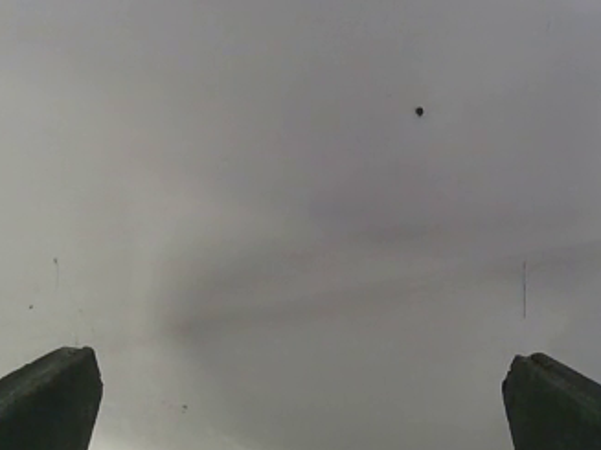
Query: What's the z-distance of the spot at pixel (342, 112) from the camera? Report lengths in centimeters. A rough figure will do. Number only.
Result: 17
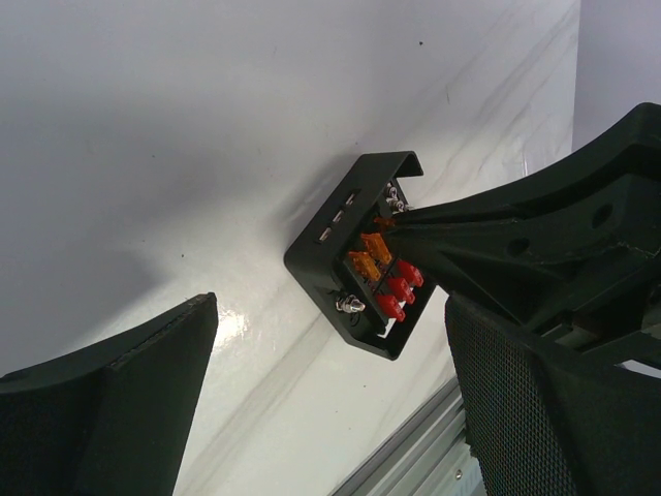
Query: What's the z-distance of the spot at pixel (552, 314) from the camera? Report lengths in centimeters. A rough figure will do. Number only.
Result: 14
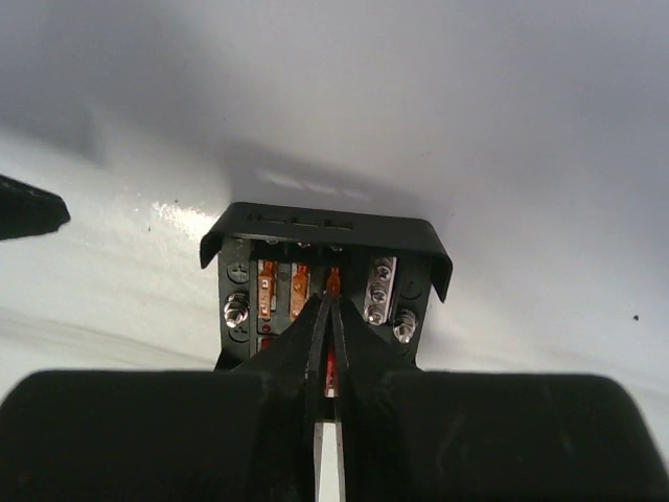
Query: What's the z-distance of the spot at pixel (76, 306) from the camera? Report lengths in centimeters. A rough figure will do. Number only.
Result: 19
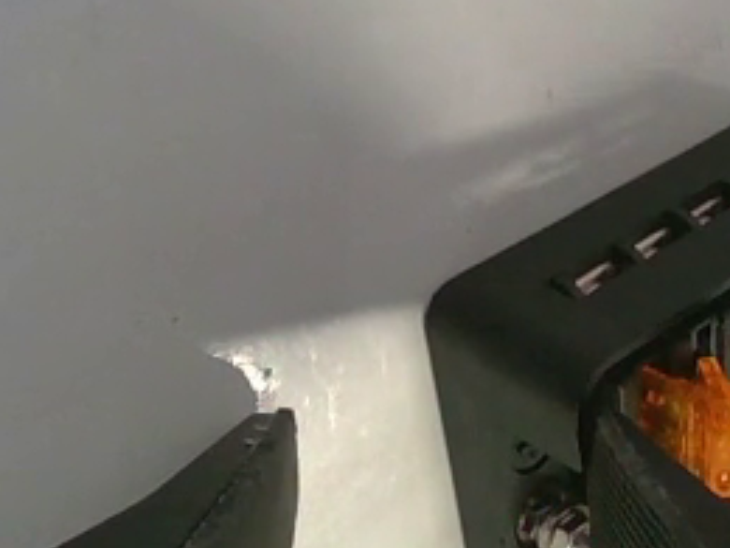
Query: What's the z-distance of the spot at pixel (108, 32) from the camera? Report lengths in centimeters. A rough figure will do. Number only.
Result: 12
